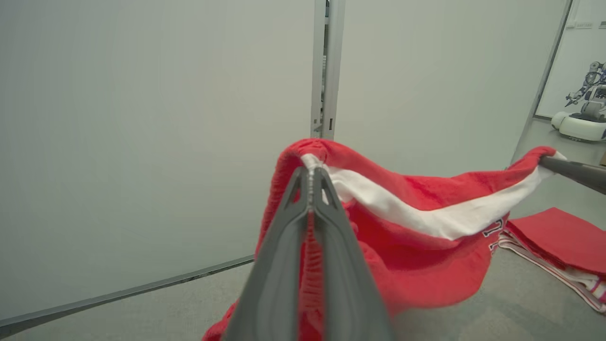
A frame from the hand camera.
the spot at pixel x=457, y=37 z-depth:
696 millimetres.
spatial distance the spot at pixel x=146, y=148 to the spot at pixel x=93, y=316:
351 millimetres.
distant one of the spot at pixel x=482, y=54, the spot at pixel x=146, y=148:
The spot at pixel x=482, y=54.
